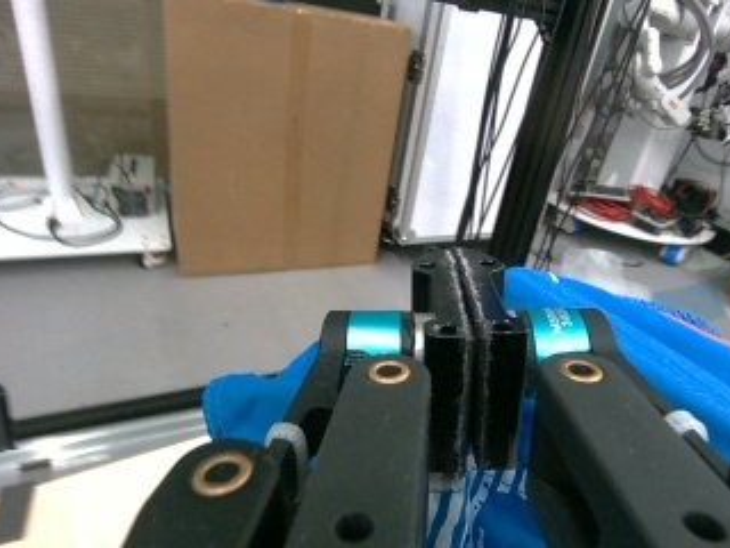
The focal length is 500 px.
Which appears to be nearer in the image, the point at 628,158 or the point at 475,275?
the point at 475,275

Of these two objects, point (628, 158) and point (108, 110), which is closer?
point (108, 110)

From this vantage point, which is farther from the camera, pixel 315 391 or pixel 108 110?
pixel 108 110

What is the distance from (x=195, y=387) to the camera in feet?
4.43

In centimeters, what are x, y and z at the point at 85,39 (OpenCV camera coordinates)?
(-104.9, -88.3, 193.9)

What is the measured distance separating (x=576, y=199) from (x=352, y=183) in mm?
1419

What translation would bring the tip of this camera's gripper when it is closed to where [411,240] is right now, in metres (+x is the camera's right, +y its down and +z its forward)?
(0.172, -0.138, 1.855)

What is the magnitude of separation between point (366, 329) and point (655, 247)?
9.961 ft

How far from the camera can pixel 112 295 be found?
5.425ft

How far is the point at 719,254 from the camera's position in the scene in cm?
266.1

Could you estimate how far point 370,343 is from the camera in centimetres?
9.1

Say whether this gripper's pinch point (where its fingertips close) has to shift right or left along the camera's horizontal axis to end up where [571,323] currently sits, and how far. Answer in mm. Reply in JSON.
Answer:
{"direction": "right", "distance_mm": 20}

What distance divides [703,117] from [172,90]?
7.734 feet

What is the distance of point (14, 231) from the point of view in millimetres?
1770

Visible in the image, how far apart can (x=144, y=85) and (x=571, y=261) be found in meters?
2.04

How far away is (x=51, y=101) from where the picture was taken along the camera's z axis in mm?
1675

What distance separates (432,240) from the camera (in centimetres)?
201.4

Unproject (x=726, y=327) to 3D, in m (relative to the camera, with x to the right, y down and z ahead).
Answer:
(1.537, 0.228, 1.987)

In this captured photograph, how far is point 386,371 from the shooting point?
0.07 m

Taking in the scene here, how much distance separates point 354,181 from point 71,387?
3.532 feet

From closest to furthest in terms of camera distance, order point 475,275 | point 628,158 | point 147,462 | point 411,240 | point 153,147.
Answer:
point 475,275 → point 147,462 → point 411,240 → point 153,147 → point 628,158

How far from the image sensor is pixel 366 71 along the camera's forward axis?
1.65 meters

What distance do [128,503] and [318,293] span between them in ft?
4.73

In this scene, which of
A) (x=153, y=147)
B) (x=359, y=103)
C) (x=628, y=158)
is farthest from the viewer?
(x=628, y=158)

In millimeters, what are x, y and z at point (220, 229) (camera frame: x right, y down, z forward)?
(-495, -154, 1751)

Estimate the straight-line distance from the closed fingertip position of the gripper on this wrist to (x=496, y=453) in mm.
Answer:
35

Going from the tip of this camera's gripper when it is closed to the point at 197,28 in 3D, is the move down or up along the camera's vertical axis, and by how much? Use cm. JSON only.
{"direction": "up", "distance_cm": 69.8}
